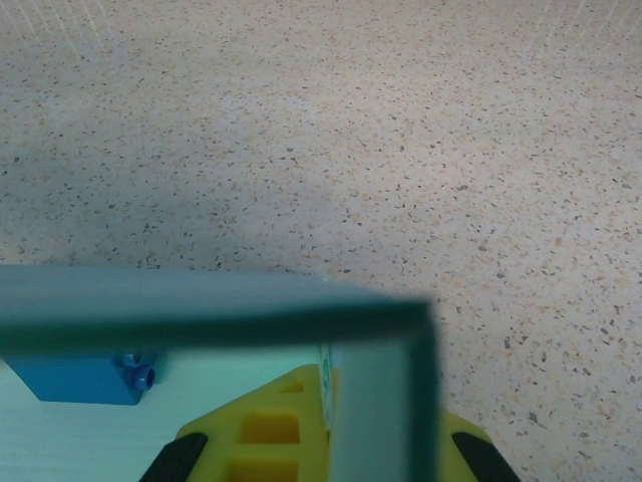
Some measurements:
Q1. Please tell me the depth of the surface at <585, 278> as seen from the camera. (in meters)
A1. Its depth is about 0.20 m.

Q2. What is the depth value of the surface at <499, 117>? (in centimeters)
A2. That's 27 cm.

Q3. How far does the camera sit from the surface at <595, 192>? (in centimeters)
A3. The camera is 23 cm from the surface at <595, 192>.

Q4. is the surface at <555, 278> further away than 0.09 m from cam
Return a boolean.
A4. true

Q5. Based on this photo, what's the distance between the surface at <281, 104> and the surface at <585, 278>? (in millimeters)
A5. Estimated: 216 mm.

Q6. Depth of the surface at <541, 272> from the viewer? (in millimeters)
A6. About 200 mm from the camera.

